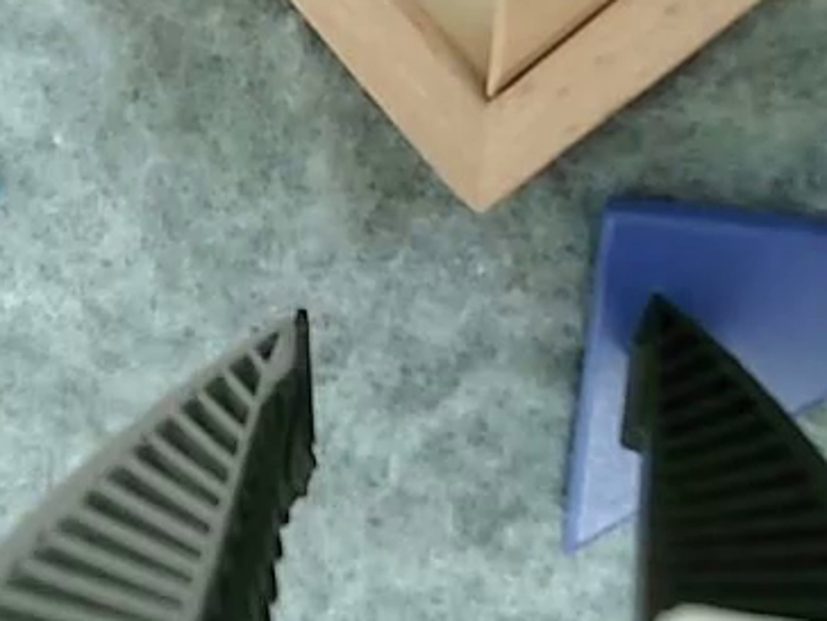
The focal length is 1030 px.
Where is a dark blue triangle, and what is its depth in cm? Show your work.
Location: (803, 294)
Edges: (680, 201), (804, 408)
Size in pixels = √((804 − 680)² + (408 − 201)²) = 241 px
Physical size ≈ 3.0 cm
Distance = focal length × physical size ÷ size in pixels = 1030 × 3.0 ÷ 241 = 12.8 cm
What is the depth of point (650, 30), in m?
0.111
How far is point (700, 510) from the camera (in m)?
0.092
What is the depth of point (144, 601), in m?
0.084
